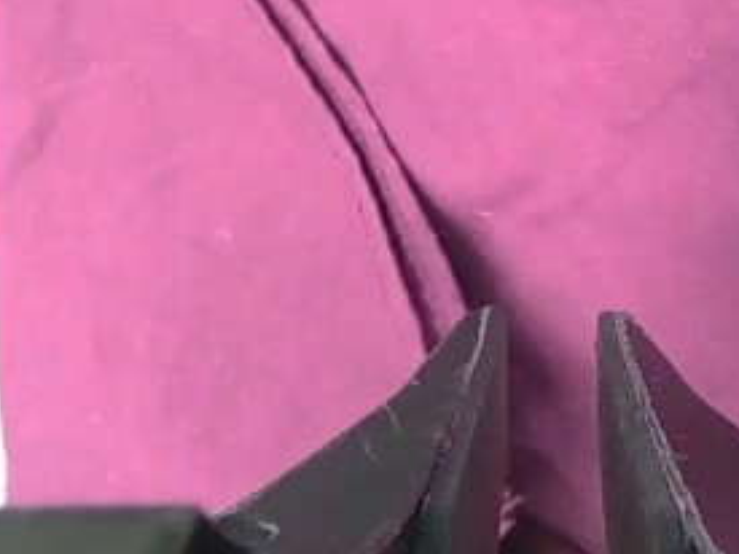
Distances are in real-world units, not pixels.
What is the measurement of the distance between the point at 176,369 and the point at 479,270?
95 mm

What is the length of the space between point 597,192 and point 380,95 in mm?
66

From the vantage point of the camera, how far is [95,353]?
0.324 m

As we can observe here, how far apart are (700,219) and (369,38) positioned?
9.4 centimetres

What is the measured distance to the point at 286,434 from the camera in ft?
0.830

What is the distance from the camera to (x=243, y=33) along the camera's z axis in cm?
28.0

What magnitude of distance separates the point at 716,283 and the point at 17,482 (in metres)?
0.269

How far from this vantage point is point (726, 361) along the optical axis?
190 mm

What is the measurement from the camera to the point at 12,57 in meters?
0.367

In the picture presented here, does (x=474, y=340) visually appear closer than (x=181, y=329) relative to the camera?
Yes

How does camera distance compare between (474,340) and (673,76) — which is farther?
(673,76)

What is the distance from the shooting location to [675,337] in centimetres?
19.8

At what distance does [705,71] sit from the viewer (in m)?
0.174

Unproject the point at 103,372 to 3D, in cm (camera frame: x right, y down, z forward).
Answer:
(-7.4, 2.6, 32.0)

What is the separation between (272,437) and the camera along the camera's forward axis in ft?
0.841

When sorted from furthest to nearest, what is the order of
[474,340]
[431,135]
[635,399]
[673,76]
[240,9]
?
[240,9] → [431,135] → [673,76] → [474,340] → [635,399]

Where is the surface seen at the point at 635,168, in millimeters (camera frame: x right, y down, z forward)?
(50, -20, 193)

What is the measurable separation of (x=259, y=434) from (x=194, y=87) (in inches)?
3.89

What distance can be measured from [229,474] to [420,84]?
10.5 centimetres

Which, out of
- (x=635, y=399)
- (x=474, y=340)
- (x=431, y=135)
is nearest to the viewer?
(x=635, y=399)

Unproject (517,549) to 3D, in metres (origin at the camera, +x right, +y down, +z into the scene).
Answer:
(0.034, 0.062, 0.244)

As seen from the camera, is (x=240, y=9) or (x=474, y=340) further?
(x=240, y=9)

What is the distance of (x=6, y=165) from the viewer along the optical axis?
0.357 meters
